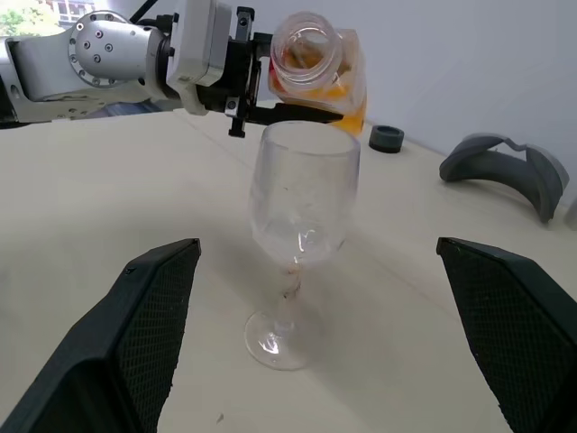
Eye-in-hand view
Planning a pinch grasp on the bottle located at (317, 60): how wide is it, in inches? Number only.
2.0

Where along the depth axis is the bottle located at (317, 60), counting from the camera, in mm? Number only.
230

